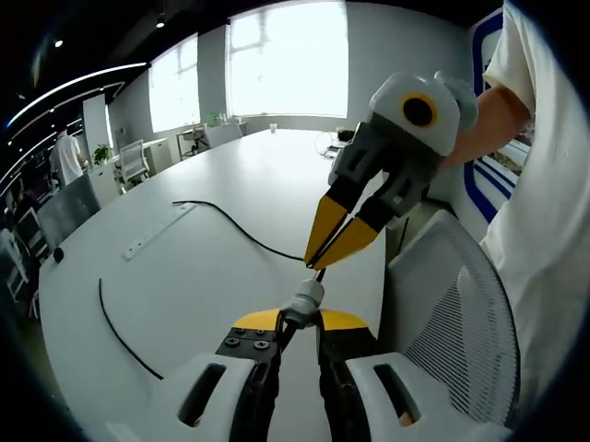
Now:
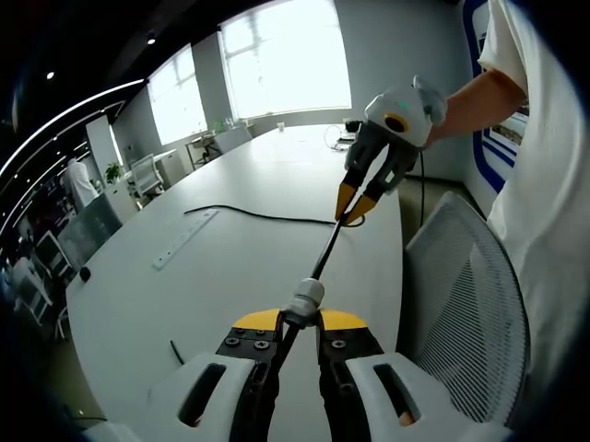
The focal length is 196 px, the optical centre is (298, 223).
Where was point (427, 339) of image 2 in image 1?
hidden
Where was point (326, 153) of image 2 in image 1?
[315, 158]
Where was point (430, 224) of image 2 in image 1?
[417, 242]
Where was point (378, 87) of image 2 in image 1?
hidden
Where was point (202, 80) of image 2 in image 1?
[202, 72]
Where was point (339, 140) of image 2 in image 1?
[330, 147]
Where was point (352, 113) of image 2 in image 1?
[346, 123]
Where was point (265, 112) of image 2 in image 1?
[260, 112]
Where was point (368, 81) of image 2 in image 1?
[367, 93]
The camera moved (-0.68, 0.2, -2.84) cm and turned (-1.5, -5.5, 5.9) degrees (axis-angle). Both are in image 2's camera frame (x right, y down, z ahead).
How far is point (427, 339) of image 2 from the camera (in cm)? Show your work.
Same point in image 1: hidden, so can't triangulate
Estimated depth ≈ 20.4 cm
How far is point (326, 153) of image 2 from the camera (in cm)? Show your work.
Same point in image 1: (315, 158)
Lens distortion: small
With the camera's turn undone = (315, 158) rotated by (1.5, 5.5, -5.9) degrees = (327, 149)
Shift in y = 149 − 153 = -4 px, too small to triangulate
Estimated depth ≈ 99.1 cm
